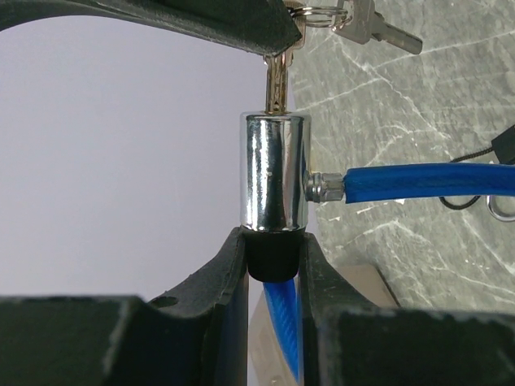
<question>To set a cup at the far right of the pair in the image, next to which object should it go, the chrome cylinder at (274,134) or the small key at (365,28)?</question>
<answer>The small key</answer>
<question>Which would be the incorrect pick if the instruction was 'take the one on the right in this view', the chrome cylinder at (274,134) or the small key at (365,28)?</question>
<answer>The chrome cylinder</answer>
